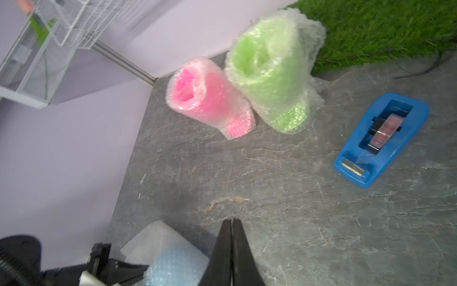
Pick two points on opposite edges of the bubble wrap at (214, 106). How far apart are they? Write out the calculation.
Physical span ≈ 18.5 cm
Endpoints: (178, 70), (242, 135)
Span in the image = √((242 − 178)² + (135 − 70)²) = 91 px
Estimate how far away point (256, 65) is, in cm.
22.6
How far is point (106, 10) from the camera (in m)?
0.322
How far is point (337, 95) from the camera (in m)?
0.289
